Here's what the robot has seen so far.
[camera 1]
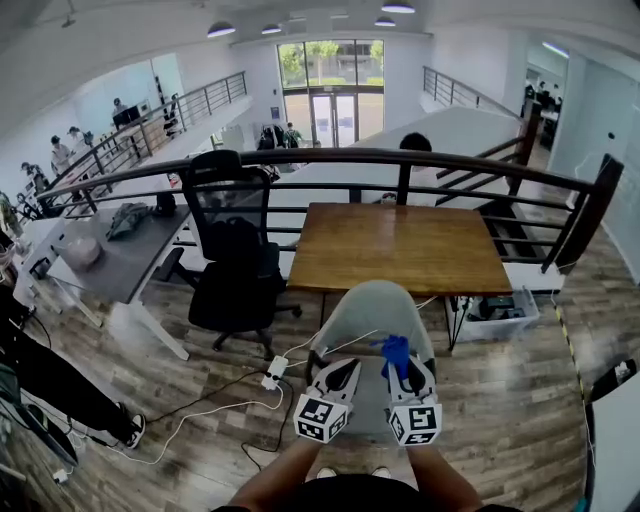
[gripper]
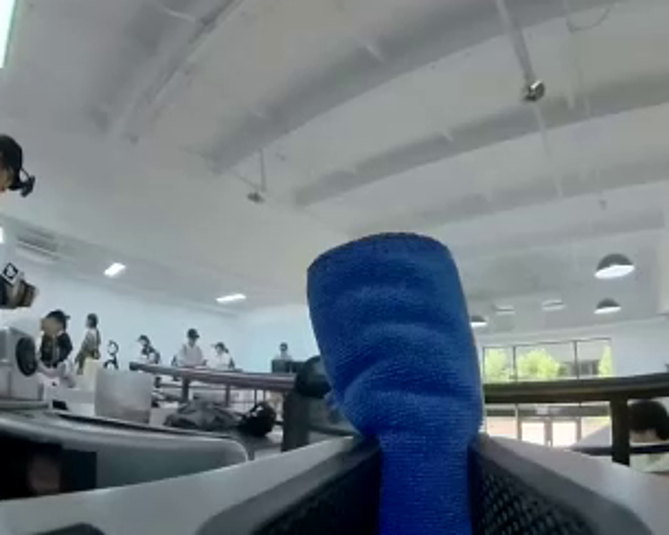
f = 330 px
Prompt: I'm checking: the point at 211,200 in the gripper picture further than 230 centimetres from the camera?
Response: Yep

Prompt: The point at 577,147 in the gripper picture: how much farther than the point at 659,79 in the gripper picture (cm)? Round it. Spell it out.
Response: One hundred nine centimetres

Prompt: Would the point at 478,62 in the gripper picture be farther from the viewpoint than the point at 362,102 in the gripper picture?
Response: Nope

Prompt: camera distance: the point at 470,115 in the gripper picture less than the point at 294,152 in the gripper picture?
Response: Yep

